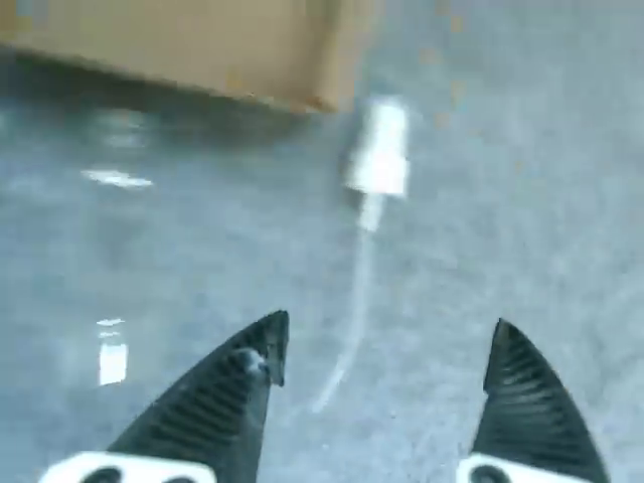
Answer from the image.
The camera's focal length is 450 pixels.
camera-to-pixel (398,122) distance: 0.190 m
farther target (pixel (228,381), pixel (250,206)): pixel (250,206)
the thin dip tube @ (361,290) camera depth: 0.215 m
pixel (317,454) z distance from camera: 0.227 m
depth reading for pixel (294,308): 0.215 m
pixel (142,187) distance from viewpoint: 0.203 m
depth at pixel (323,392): 0.222 m
